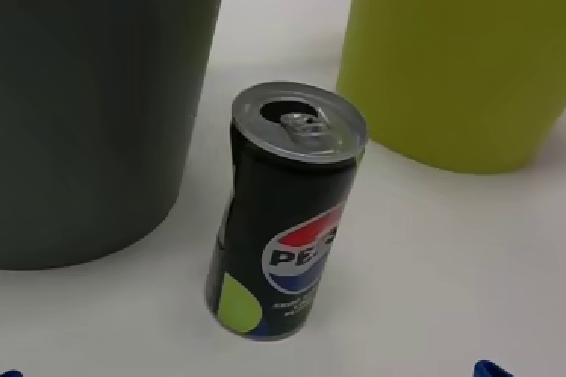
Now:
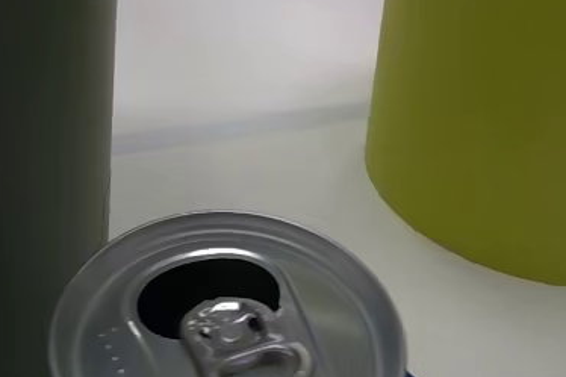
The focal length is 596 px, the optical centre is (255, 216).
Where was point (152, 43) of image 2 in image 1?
hidden
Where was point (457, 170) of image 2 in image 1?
[401, 91]
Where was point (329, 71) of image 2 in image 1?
[308, 32]
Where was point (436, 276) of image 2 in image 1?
[387, 161]
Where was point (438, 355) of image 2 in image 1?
[388, 200]
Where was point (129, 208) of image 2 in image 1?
hidden
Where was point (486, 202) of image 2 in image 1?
[419, 112]
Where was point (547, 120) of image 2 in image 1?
[454, 57]
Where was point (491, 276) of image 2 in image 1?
[421, 162]
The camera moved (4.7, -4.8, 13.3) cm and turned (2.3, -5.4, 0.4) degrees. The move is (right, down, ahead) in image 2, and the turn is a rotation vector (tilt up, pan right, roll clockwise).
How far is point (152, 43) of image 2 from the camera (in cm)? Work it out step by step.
Match in image 1: hidden, so can't triangulate
Depth ≈ 40.9 cm
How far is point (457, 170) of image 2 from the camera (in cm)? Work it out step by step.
Match in image 1: (401, 91)
Lens distortion: small
Without the rotation = (401, 91) rotated by (-2.3, 5.4, -0.4) degrees = (460, 111)
Parallax in y = 111 - 170 = -59 px
Pixels from centre = 111 - 216 = -105 px
Depth = (focal length × move down - pixels from centre × move ahead) / parallax = (596 × (-4.8) - (-105) × 13.3) / (-59) = (-2860.8 - (-1396.5)) / (-59) = -1464.3 / (-59) = 24.8 cm
